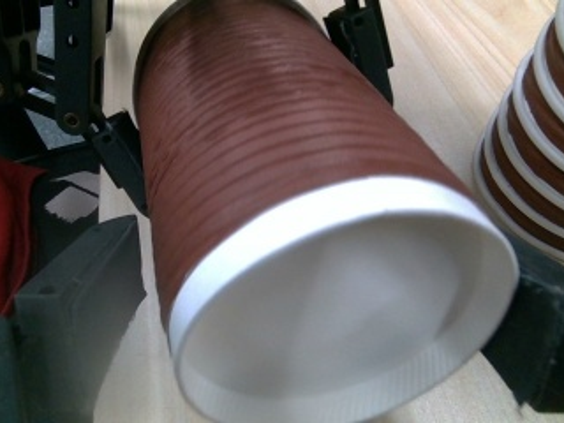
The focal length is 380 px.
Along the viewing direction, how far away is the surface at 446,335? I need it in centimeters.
7.3 centimeters
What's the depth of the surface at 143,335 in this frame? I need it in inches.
6.1 inches
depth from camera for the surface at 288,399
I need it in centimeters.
8.5 centimeters
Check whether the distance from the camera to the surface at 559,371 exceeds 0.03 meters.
Yep
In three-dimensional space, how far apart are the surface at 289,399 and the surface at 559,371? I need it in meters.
0.051 meters
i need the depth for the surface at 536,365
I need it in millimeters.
70 millimeters
